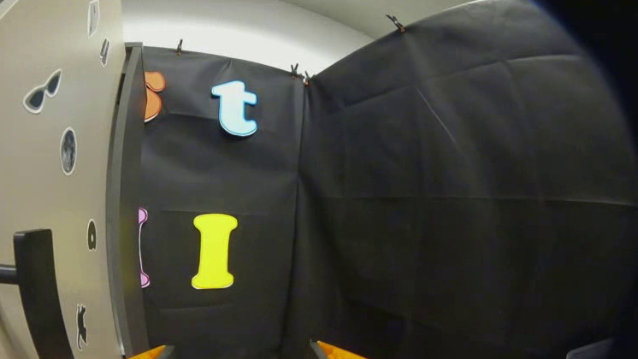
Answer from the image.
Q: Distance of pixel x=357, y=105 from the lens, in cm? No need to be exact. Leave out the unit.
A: 96
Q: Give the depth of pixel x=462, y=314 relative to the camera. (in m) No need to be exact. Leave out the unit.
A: 0.54
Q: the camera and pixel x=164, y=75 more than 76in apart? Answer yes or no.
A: no
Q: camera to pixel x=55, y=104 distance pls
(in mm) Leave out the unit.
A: 128
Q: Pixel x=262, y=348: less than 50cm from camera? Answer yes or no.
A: no
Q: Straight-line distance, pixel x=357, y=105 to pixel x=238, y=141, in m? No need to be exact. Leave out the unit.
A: 0.47
